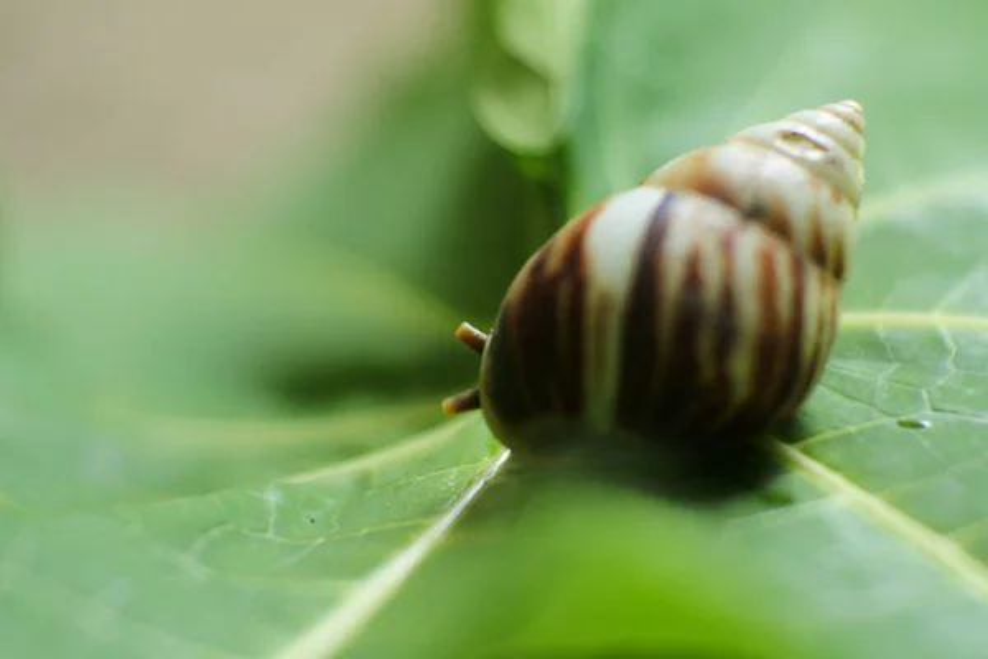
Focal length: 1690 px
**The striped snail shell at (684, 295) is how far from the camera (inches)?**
Around 5.9 in.

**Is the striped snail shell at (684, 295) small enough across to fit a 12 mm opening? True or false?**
False.

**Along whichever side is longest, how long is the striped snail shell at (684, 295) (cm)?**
Around 4.1 cm.

